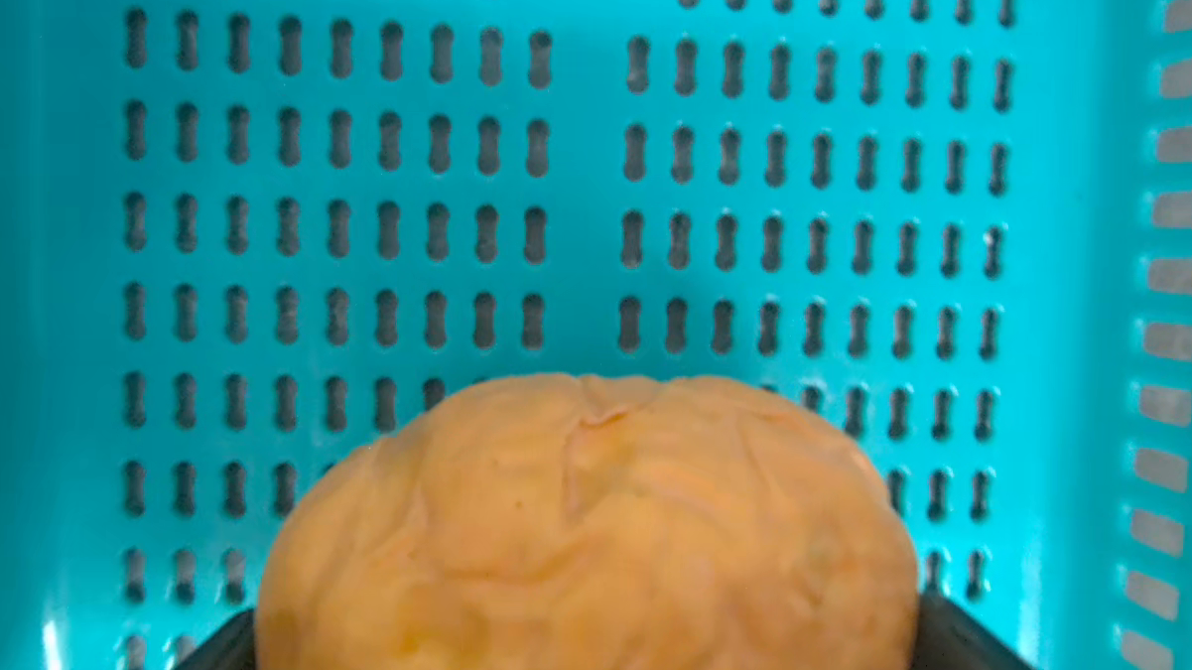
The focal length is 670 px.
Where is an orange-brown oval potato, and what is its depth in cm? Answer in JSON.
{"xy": [591, 603], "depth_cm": 7.7}
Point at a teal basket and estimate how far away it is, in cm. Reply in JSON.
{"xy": [253, 54], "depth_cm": 11.8}
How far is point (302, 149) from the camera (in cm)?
12.0
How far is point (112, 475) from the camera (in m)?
0.120
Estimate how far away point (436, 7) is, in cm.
12.0
